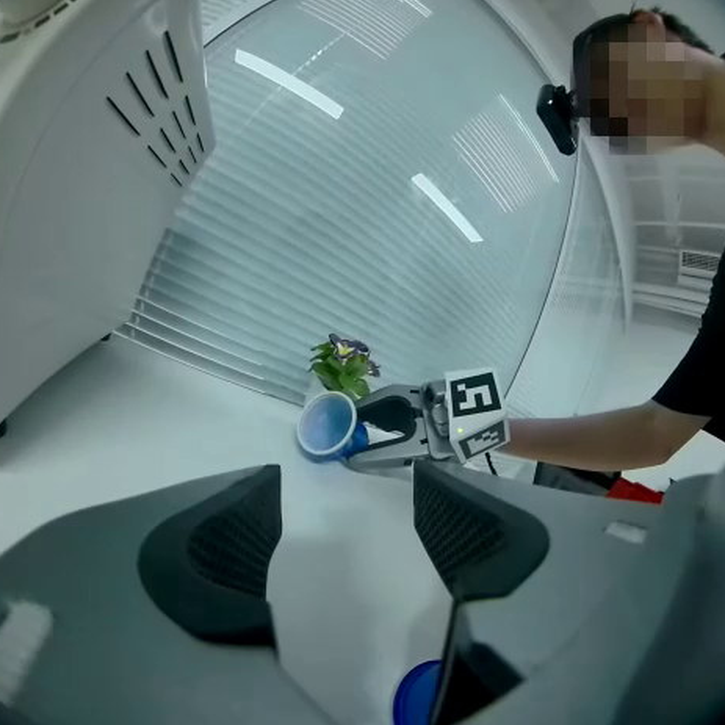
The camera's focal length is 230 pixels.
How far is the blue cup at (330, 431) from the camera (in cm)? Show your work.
Physical size: about 7.7 cm
Edge pixels: (315, 397), (341, 457)
Size in the image = sqrt((341 - 315)^2 + (457 - 397)^2) = 65 px
Distance = focal length * physical size / size in the image = 230 * 7.7 / 65 = 27.2 cm
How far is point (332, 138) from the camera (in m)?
0.330
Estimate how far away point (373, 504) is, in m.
0.240
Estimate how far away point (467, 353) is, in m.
0.579
